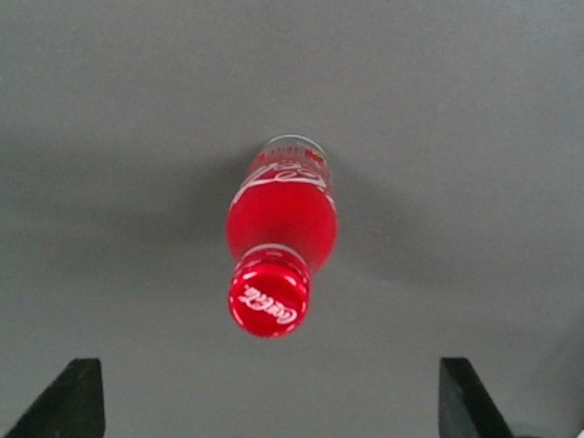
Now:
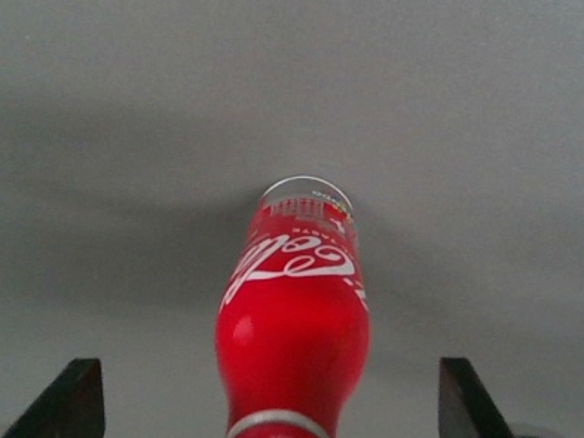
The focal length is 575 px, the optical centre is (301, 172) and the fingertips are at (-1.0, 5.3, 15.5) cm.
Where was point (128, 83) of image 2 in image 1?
[151, 63]
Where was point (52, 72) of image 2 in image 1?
[92, 55]
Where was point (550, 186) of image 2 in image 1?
[484, 141]
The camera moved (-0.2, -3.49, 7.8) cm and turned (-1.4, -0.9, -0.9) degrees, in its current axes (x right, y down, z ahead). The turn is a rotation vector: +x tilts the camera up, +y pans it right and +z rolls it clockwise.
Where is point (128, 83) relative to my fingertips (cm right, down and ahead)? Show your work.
Same point in image 1: (151, 63)
Lens distortion: small
Without the rotation = (151, 63) rotated by (1.4, 0.9, 0.9) degrees = (162, 47)
Parallax in y = 47 - 83 = -36 px
Pixels from centre = 47 - 172 = -125 px
Depth = (focal length * move down - pixels from centre * move ahead) / parallax = (575 * (-3.49) - (-125) * 7.8) / (-36) = (-2006.75 - (-975)) / (-36) = -1031.75 / (-36) = 28.7 cm
Right of the camera = (x - centre x) * depth / focal length = (128 - 301) * 28.7 / 575 = -8.6 cm
Down from the camera = (y - centre y) * depth / focal length = (83 - 172) * 28.7 / 575 = -4.4 cm
From the fingertips = (right, down, depth) - fingertips = (-8.6, -4.4, 28.7) - (-1.0, 5.3, 15.5) = (-7.6, -9.7, 13.2) cm
Between the fingers? no
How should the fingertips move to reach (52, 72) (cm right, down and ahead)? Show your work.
Same point in image 1: (92, 55)
Lens distortion: small
Without the rotation = (92, 55) rotated by (1.4, 0.9, 0.9) degrees = (103, 38)
Parallax in x = 103 - 52 = 51 px
Pixels from centre = 103 - 301 = -198 px
Depth = (focal length * move right - pixels from centre * move ahead) / parallax = (575 * (-0.2) - (-198) * 7.8) / 51 = (-115 - (-1544.4)) / 51 = 1429.4 / 51 = 28.0 cm
Right of the camera = (x - centre x) * depth / focal length = (52 - 301) * 28.0 / 575 = -12.1 cm
Down from the camera = (y - centre y) * depth / focal length = (72 - 172) * 28.0 / 575 = -4.9 cm
From the fingertips = (right, down, depth) - fingertips = (-12.1, -4.9, 28.0) - (-1.0, 5.3, 15.5) = (-11.1, -10.2, 12.5) cm
Between the fingers? no
